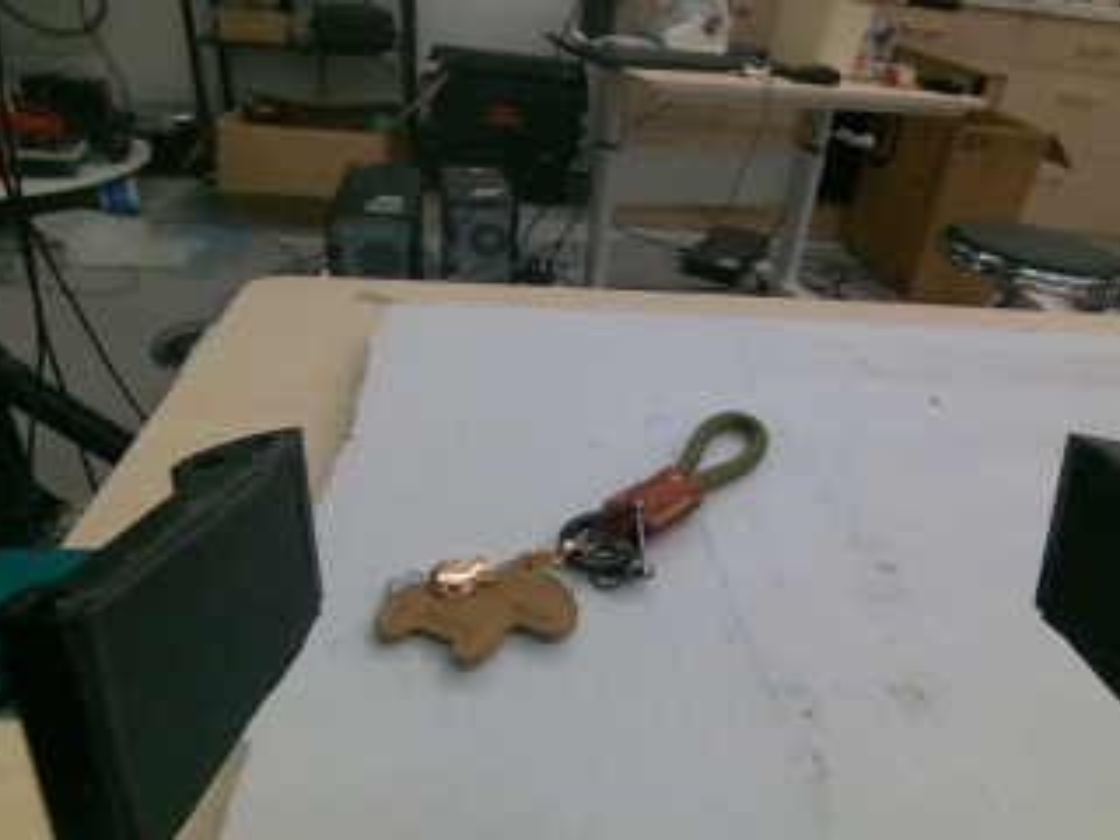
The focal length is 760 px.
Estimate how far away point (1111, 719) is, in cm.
21.8
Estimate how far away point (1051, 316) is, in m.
0.560
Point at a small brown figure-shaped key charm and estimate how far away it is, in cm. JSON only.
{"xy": [474, 603], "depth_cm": 22.8}
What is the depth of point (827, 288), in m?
2.306
